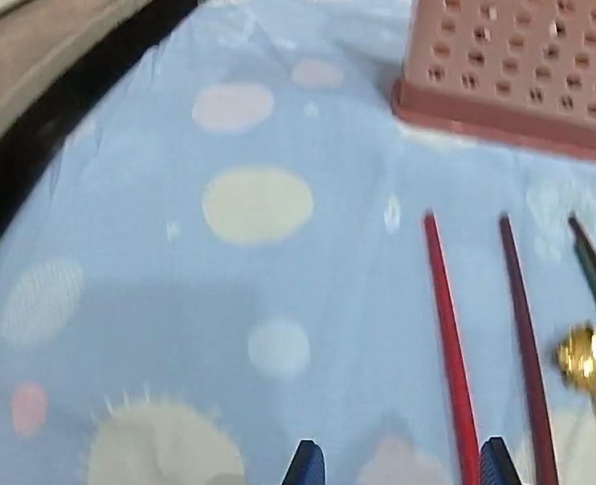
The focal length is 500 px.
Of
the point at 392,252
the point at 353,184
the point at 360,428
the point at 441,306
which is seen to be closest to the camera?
the point at 360,428

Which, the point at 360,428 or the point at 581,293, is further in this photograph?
the point at 581,293

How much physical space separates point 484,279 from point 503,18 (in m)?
0.137

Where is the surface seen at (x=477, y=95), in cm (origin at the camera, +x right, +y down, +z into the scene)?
(9.5, -8.5, 25.4)

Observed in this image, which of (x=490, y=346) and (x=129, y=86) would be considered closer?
(x=490, y=346)

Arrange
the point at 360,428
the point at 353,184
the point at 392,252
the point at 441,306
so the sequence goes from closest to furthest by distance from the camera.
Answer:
1. the point at 360,428
2. the point at 441,306
3. the point at 392,252
4. the point at 353,184

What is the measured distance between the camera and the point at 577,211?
0.742 feet

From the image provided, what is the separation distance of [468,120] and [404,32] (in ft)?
0.478

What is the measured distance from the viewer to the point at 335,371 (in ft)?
0.568

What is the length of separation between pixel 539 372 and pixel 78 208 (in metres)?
0.229

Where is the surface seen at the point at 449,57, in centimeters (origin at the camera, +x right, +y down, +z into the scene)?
(7.6, -10.2, 24.4)

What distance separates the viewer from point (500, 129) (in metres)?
0.262

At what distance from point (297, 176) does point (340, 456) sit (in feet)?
0.458

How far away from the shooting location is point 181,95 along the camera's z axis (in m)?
0.304

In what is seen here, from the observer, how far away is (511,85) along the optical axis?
243 mm

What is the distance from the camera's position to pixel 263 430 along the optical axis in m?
0.159

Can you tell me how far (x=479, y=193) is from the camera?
235 millimetres

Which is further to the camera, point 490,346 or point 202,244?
point 202,244

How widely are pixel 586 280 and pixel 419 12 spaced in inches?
6.29

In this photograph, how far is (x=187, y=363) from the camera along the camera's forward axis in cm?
17.8

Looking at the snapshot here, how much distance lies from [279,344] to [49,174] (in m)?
0.184

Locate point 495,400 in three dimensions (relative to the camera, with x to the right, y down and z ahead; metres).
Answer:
(0.070, 0.056, 0.161)

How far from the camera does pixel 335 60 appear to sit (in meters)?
0.329
